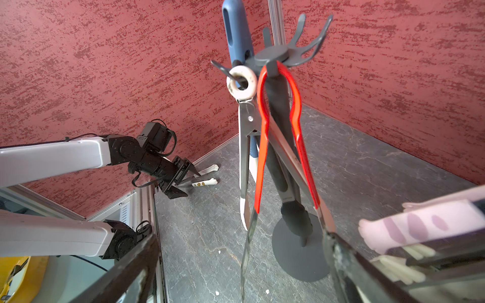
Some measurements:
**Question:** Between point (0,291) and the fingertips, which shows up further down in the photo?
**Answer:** Point (0,291)

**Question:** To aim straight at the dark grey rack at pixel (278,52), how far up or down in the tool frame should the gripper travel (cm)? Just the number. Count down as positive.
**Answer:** -9.1

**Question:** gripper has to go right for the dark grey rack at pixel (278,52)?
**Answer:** Yes

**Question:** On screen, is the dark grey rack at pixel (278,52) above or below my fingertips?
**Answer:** Above

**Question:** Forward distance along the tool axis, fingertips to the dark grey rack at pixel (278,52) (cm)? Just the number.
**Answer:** 8.4

